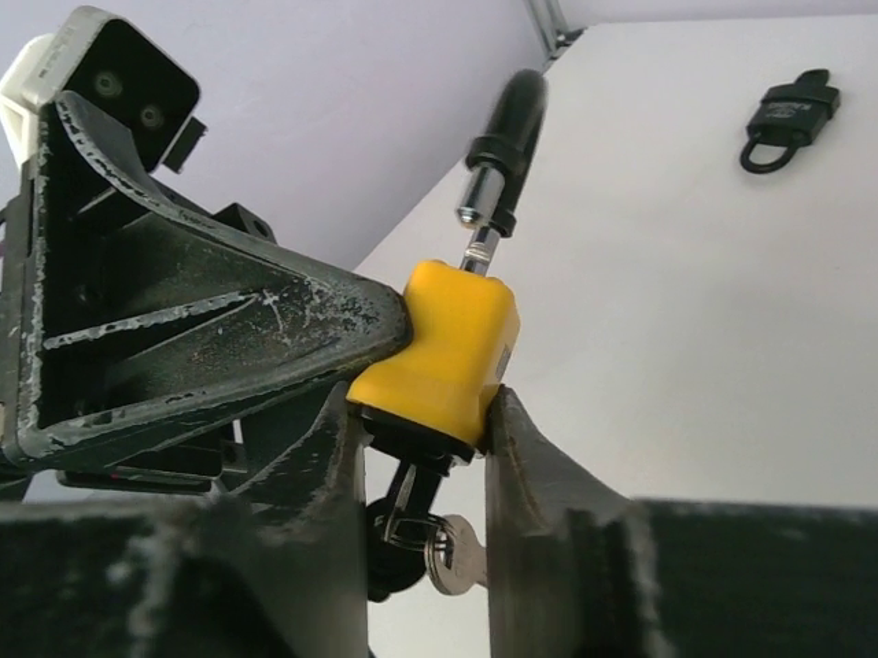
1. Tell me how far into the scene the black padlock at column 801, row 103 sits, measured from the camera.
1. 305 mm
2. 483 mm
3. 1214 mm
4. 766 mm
2
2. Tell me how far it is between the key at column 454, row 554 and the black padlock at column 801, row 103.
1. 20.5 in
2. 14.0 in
1
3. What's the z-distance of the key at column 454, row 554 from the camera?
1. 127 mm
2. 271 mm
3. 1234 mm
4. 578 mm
1
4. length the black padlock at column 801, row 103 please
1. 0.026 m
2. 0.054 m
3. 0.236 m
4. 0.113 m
4
